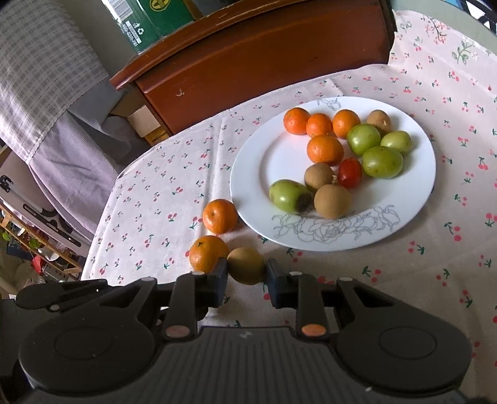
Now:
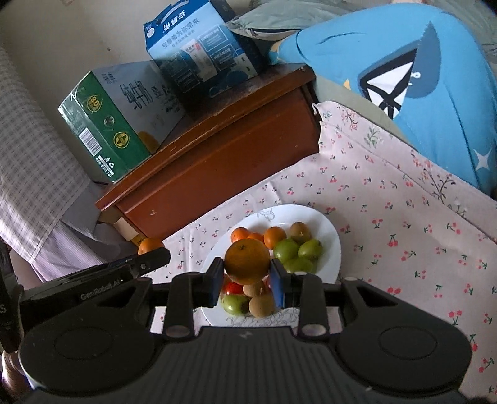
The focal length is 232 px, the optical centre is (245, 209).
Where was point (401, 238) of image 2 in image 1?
[490, 164]
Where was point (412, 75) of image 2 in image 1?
out of view
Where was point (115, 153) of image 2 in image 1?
[148, 18]
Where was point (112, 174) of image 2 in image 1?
[139, 42]
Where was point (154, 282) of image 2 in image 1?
[166, 174]
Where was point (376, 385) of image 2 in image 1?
on the gripper
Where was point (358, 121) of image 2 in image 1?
[448, 34]
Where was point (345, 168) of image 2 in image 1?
[419, 83]
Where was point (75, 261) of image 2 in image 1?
[77, 158]
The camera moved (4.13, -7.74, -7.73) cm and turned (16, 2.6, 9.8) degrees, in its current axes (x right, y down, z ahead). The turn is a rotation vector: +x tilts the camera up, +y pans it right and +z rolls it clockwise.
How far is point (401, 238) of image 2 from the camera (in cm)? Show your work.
In image 1: (490, 164)
Lens distortion: too large to triangulate
Depth by eye ≈ 22.0 cm
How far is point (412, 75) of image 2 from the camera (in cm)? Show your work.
In image 1: out of view, so can't triangulate
Depth by eye ≈ 12.8 cm
